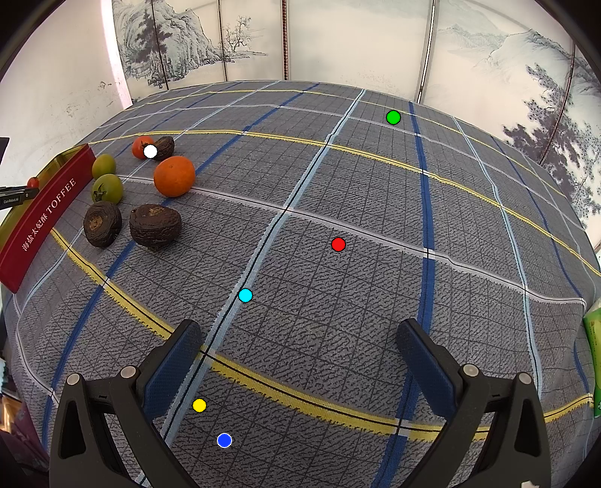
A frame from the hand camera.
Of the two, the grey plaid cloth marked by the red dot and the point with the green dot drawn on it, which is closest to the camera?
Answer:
the grey plaid cloth marked by the red dot
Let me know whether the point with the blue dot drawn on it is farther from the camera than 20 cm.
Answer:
no
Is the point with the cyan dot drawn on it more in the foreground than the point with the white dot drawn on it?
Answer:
yes
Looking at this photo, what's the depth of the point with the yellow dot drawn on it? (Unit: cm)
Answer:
8.9 cm
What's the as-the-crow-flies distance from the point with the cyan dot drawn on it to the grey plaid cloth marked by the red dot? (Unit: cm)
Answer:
6.5 cm
